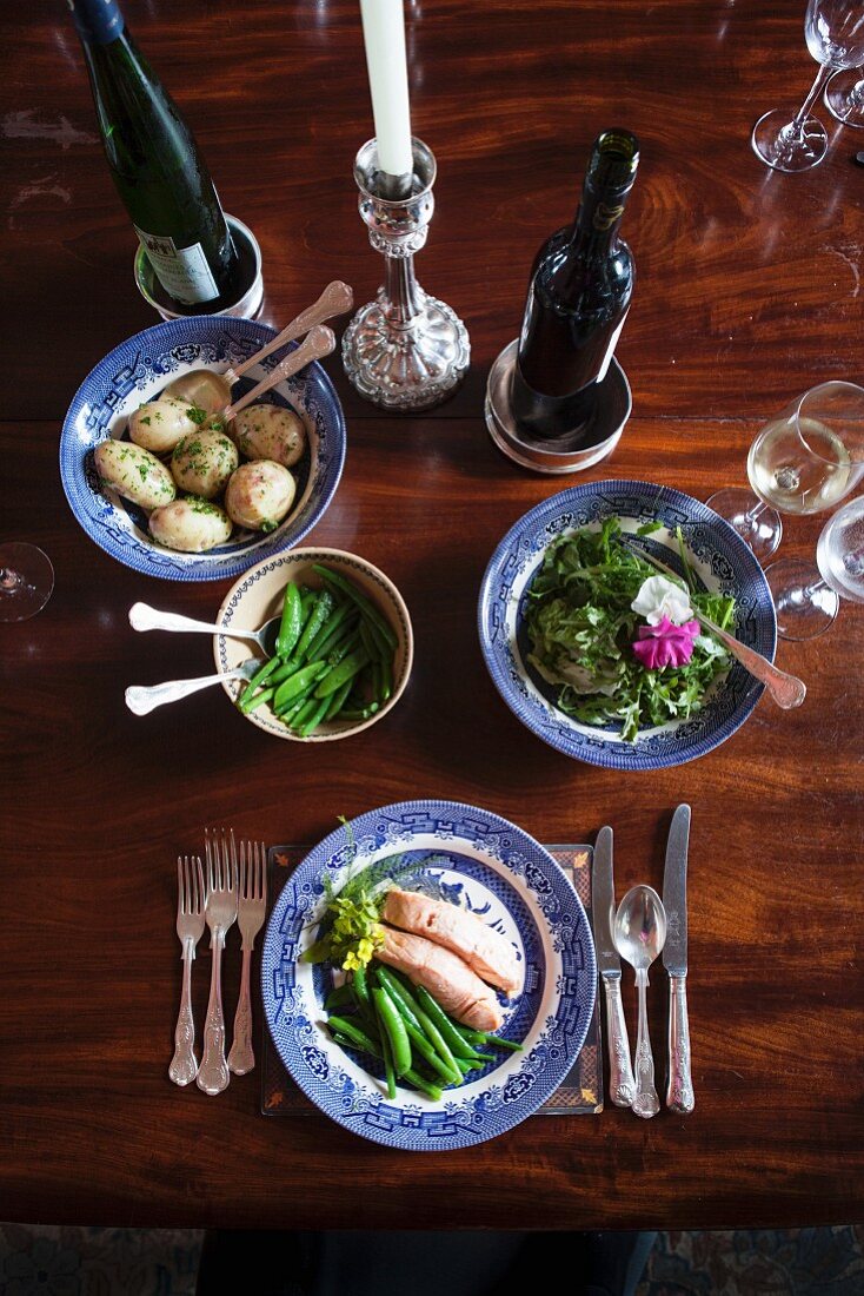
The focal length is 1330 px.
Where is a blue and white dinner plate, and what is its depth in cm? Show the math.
Location: (492, 894)
Endpoints: (381, 1141), (492, 814)
Size in pixels = √((492 - 381)² + (1141 - 814)²) = 345 px
Physical size ≈ 26.7 cm
Distance = focal length × physical size / size in pixels = 1330 × 26.7 / 345 = 102.9 cm
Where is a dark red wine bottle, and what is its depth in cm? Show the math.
Location: (578, 298)
Endpoints: (542, 436), (619, 130)
Size in pixels = √((619 - 542)² + (436 - 130)²) = 316 px
Physical size ≈ 23.0 cm
Distance = focal length × physical size / size in pixels = 1330 × 23.0 / 316 = 96.8 cm
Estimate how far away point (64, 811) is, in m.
1.071
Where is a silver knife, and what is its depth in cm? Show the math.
Location: (676, 963)
Endpoints: (676, 811), (679, 1111)
Size in pixels = √((679 - 676)² + (1111 - 811)²) = 300 px
Physical size ≈ 23.4 cm
Distance = focal length × physical size / size in pixels = 1330 × 23.4 / 300 = 103.7 cm
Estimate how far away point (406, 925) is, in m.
1.040
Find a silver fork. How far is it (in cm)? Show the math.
Location: (218, 934)
Endpoints: (213, 1092), (223, 828)
Size in pixels = √((223 - 213)² + (1092 - 828)²) = 264 px
Physical size ≈ 20.7 cm
Distance = focal length × physical size / size in pixels = 1330 × 20.7 / 264 = 104.3 cm
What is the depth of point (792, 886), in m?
1.061
